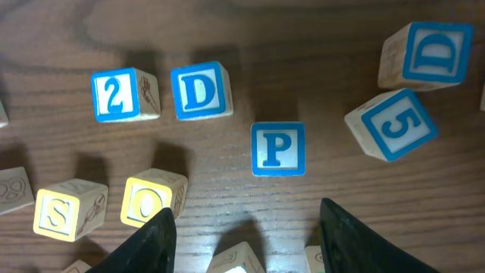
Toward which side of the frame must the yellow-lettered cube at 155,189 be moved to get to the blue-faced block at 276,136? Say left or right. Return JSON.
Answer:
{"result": "right"}
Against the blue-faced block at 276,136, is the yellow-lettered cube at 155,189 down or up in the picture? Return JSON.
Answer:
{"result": "down"}
